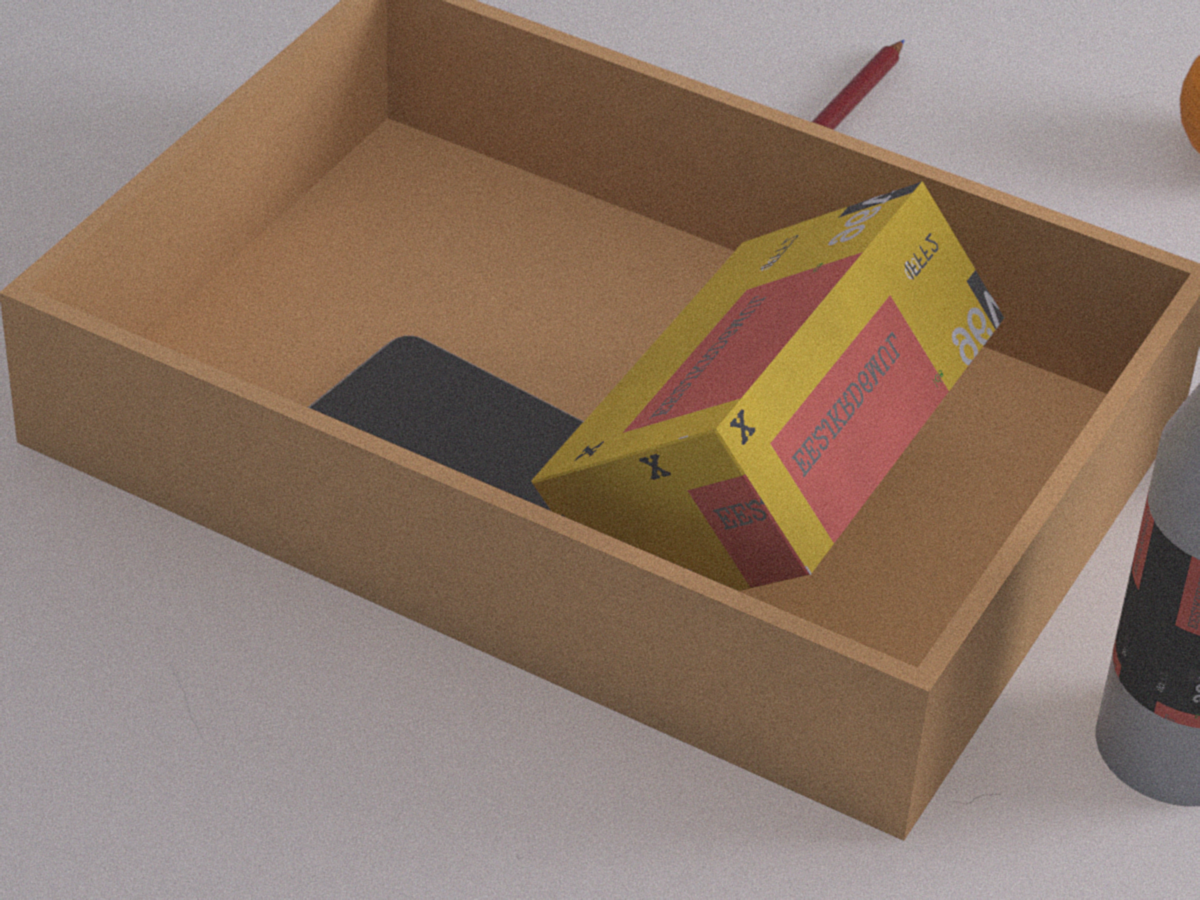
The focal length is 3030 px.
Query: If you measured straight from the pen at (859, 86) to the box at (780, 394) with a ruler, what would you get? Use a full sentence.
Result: The box at (780, 394) lies at a distance from the pen at (859, 86) of about 33.9 cm.
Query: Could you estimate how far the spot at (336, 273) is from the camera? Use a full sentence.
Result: In camera coordinates, the spot at (336, 273) has a depth of 125.2 cm.
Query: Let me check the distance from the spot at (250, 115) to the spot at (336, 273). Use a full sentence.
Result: The distance of the spot at (250, 115) from the spot at (336, 273) is about 7.5 cm.
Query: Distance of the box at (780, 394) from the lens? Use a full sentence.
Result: The box at (780, 394) lies at roughly 105.2 cm from the camera.
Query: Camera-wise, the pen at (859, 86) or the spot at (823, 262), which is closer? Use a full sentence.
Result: Looking at the pen at (859, 86) and the spot at (823, 262), what sits nearer the lens is the spot at (823, 262).
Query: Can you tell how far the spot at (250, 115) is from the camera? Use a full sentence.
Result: The spot at (250, 115) is at a depth of 122.4 cm.
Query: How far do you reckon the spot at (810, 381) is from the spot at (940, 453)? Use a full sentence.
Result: The straight-line distance between the spot at (810, 381) and the spot at (940, 453) is 13.7 cm.
